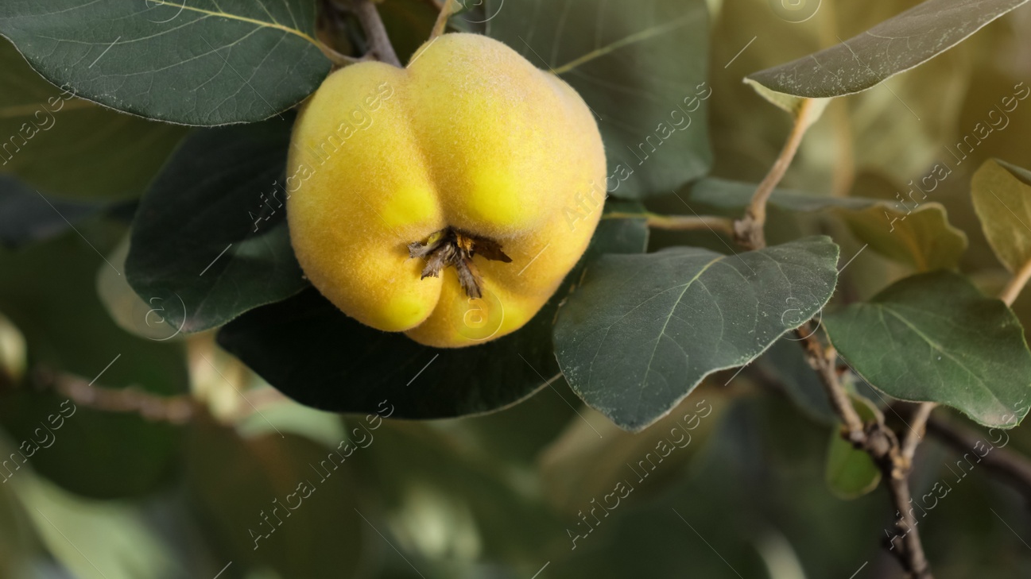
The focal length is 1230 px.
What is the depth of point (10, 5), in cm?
26.2
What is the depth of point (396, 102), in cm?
26.3
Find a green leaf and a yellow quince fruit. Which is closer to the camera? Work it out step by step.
Green leaf: pixel (404, 360), depth ≈ 31.0 cm
Yellow quince fruit: pixel (444, 189), depth ≈ 26.1 cm
Compare the depths: 26.1 < 31.0
Closer: yellow quince fruit
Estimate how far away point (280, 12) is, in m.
0.289
